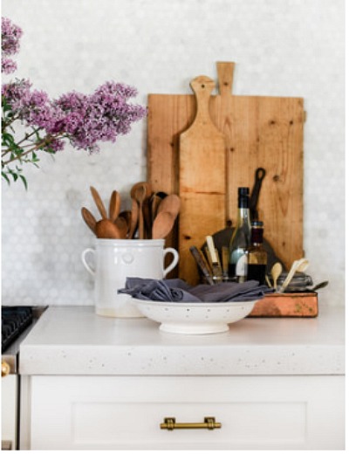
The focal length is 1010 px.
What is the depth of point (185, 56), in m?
2.984
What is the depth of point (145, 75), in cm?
297.2
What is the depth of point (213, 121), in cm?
296.4
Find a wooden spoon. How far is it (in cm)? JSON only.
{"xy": [142, 201], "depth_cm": 281.7}
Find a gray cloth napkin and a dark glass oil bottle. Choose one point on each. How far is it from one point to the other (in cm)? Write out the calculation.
Gray cloth napkin: at (193, 292), depth ≈ 261.7 cm
Dark glass oil bottle: at (240, 238), depth ≈ 283.1 cm
Offset in the image plane ≈ 19.2 cm
Depth offset = 283.1 − 261.7 = 21.4 cm
Distance = √(offset in the image plane² + depth offset²) = √(19.2² + 21.4²) = 28.8 cm
